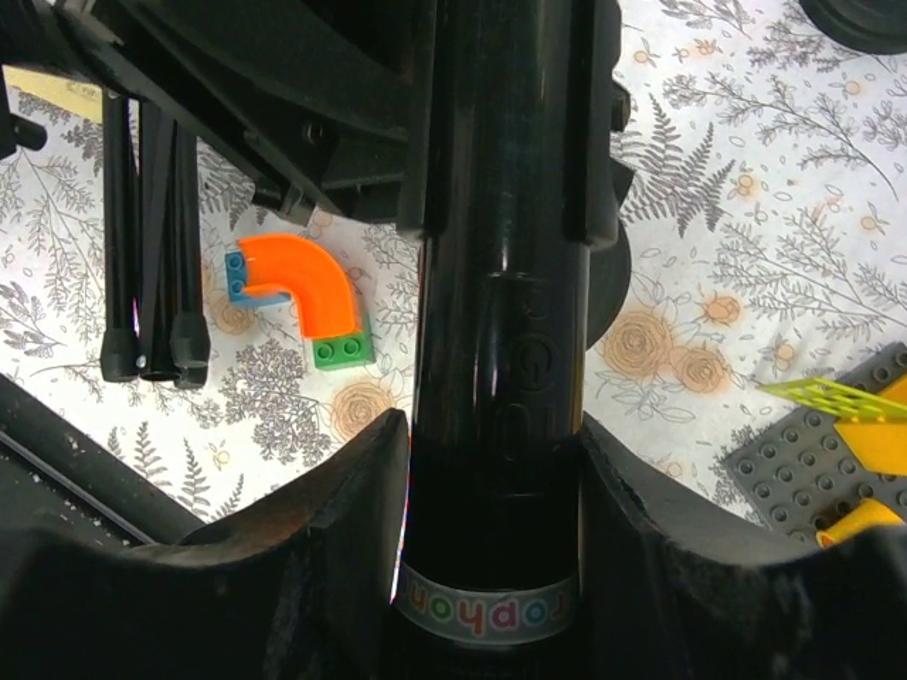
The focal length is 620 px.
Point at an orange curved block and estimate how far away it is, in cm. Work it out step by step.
Pixel: (294, 268)
Opposite edges: (244, 292), (350, 280)
Size in pixels = √((350 - 244)² + (292 - 280)²) = 107 px
True size ≈ 6.3 cm
Depth = focal length · true size / size in pixels = 620 · 6.3 / 107 = 36.5 cm
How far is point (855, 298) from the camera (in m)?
0.369
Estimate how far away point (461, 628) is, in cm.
10.3
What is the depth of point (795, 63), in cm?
39.1
